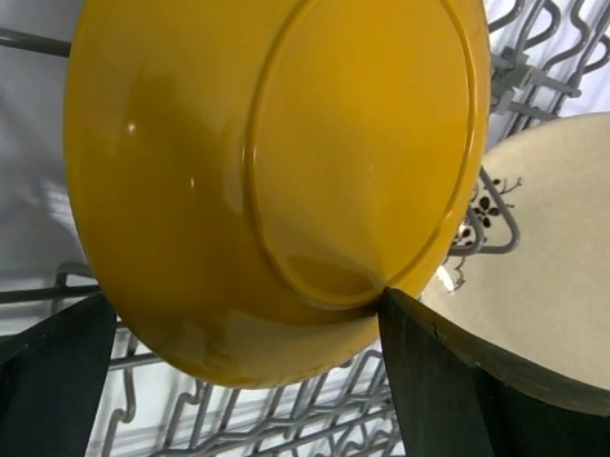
(1) If the photo were rotated a quarter turn clockwise, would the plain beige plate @ 580,300 end up nearer the bottom or top?
Solution: bottom
(2) If the wrist turned the camera toward the plain beige plate @ 580,300, would it be turning right or left?
Solution: right
